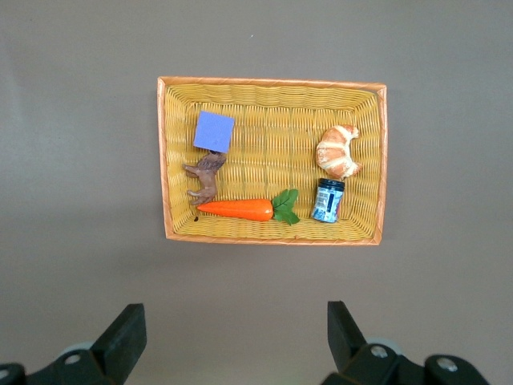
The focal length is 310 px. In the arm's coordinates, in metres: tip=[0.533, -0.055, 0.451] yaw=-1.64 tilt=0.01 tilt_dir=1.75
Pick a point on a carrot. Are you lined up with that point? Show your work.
Carrot: pixel (262, 210)
Spot straight below the gripper: (252, 197)
Offset right in the image ≈ 0.018 m
Offset up in the image ≈ -0.022 m
Image right, in the arm's axes = (cos(yaw), sin(yaw)) = (cos(-1.64), sin(-1.64)) = (-0.069, -0.998)
Image up, in the arm's axes = (-sin(yaw), cos(yaw)) = (0.998, -0.069)
Move = offset right · image right + offset up · image up = 0.018 · (-0.069, -0.998) + (-0.022) · (0.998, -0.069) = (-0.023, -0.016) m
New position = tip + move = (0.533, -0.055) + (-0.023, -0.016) = (0.510, -0.071) m
Distance to move = √((-0.023)² + (-0.016)²) = 0.028 m
Lined up (within 0.02 m)? 0.028 ≥ 0.02, so no
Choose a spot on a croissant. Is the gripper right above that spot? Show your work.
Croissant: pixel (333, 156)
Spot straight below the gripper: (252, 197)
Offset right in the image ≈ 0.147 m
Offset up in the image ≈ 0.078 m
Image right, in the arm's axes = (cos(yaw), sin(yaw)) = (cos(-1.64), sin(-1.64)) = (-0.069, -0.998)
Image up, in the arm's axes = (-sin(yaw), cos(yaw)) = (0.998, -0.069)
Move = offset right · image right + offset up · image up = 0.147 · (-0.069, -0.998) + 0.078 · (0.998, -0.069) = (0.068, -0.152) m
New position = tip + move = (0.533, -0.055) + (0.068, -0.152) = (0.601, -0.207) m
Distance to move = √(0.068² + (-0.152)²) = 0.167 m
Lined up (within 0.02 m)? 0.167 ≥ 0.02, so no
